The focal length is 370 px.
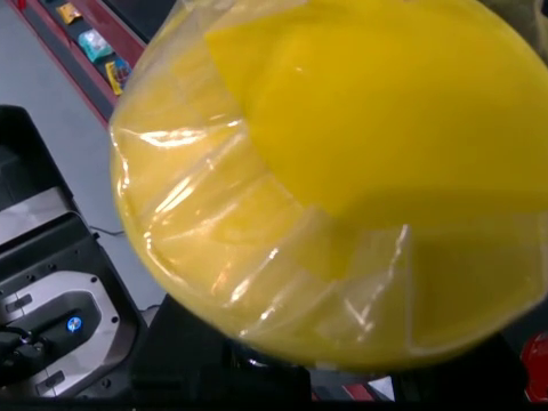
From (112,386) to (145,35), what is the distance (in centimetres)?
39.7

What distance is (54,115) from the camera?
1708mm

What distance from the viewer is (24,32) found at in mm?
1998

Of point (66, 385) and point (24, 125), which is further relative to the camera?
point (24, 125)

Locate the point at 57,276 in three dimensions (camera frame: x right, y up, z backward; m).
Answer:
(-0.263, -0.087, -0.457)

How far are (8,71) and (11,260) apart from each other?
6.200 ft

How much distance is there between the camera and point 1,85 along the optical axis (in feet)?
6.038

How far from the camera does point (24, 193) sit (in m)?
0.501

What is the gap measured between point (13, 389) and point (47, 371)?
0.033 metres

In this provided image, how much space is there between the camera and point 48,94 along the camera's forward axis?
1773 millimetres

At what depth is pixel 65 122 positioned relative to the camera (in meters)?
1.682

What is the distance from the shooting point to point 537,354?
220mm

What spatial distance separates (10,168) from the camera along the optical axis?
1.713ft

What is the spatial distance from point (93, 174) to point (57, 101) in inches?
19.53

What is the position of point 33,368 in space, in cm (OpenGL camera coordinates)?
(-25.8, -17.5, -40.2)

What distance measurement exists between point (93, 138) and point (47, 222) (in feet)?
4.179

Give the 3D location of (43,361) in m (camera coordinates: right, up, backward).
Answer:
(-0.251, -0.170, -0.409)

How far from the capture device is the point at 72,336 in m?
0.435

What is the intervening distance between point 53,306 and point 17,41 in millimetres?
2119
